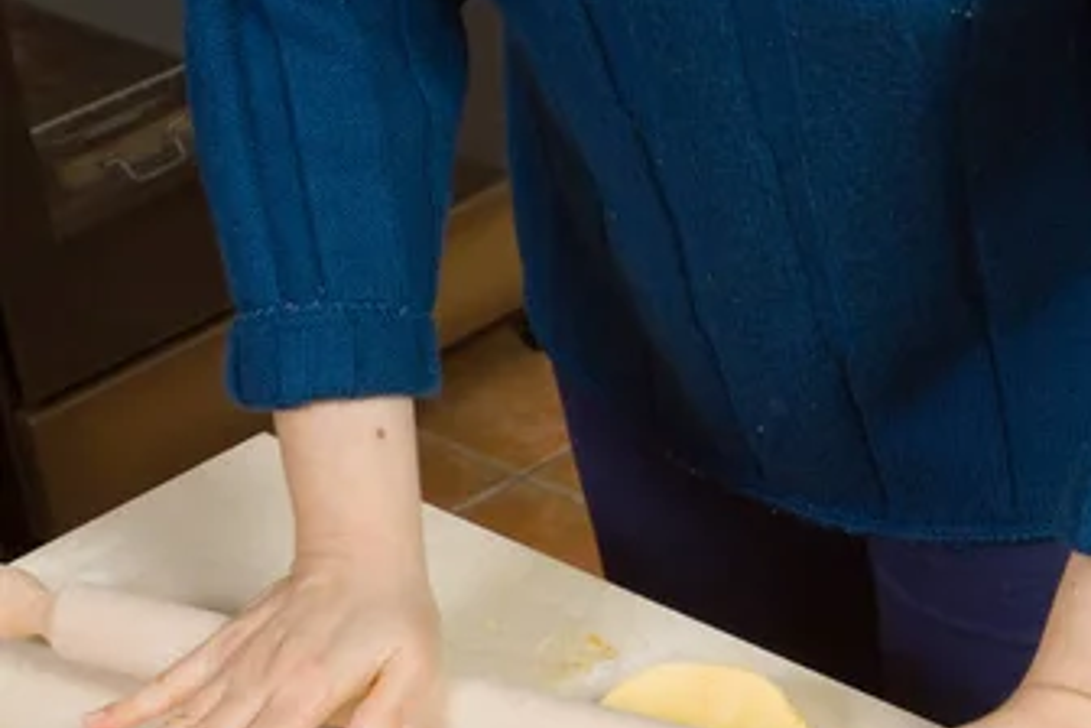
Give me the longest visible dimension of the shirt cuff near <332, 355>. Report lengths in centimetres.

About 9 centimeters

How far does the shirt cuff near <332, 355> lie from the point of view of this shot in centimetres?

About 155 centimeters

